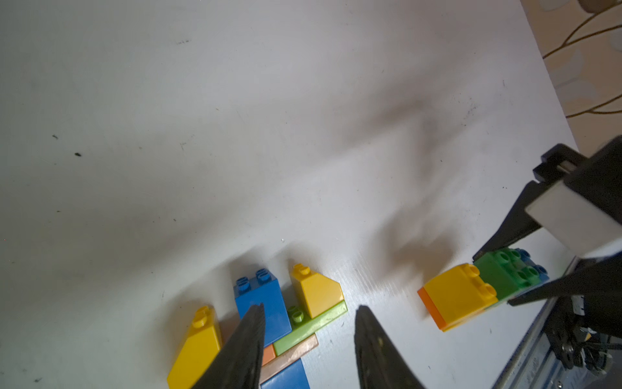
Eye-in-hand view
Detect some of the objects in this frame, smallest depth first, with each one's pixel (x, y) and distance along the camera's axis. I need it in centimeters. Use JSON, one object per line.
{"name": "blue toy brick", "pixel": [264, 288], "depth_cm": 15.6}
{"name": "orange toy brick", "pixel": [431, 309], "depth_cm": 19.7}

